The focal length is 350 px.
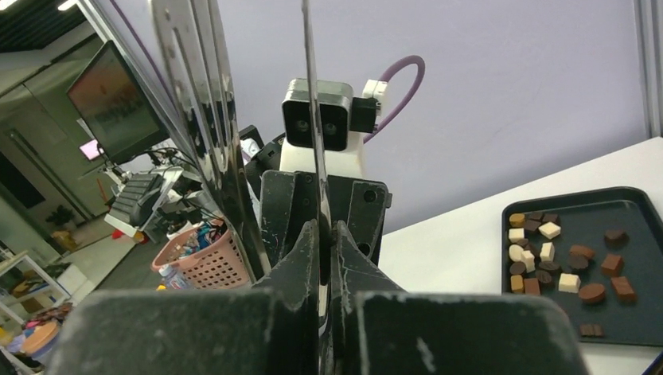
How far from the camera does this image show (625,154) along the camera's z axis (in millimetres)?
755

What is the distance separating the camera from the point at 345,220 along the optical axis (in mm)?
209

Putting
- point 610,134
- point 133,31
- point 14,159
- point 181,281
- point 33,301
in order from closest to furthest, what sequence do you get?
point 133,31, point 610,134, point 181,281, point 33,301, point 14,159

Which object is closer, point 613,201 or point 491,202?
point 613,201

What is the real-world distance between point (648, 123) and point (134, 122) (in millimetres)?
1139

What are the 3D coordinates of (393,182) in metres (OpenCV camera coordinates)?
(0.160, -0.012, 0.892)

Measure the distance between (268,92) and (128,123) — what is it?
0.310 metres

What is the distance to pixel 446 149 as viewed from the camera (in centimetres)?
84.1

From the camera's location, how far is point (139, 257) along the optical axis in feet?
13.440

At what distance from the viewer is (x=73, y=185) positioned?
4535mm

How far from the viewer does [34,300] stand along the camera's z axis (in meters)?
3.665

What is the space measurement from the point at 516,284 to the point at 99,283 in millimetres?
4622

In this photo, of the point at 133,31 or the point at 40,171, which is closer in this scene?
the point at 133,31

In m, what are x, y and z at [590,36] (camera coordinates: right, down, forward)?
(0.537, -0.313, 0.708)

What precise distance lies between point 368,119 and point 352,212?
58 millimetres

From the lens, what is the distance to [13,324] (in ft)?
11.271

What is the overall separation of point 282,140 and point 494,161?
708mm

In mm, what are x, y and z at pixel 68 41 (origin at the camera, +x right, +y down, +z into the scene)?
(-3106, -1722, 4023)

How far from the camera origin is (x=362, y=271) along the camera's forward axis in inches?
3.47

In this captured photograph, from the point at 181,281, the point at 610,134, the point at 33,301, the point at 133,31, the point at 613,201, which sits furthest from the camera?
the point at 33,301

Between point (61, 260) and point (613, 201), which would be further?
point (61, 260)

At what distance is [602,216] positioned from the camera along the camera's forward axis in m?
0.644

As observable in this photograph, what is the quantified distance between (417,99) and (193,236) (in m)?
0.809
